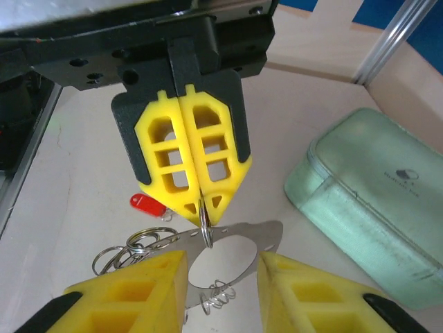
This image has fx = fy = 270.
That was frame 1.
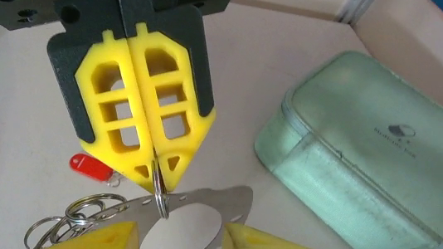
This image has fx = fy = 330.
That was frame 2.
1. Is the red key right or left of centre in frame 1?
left
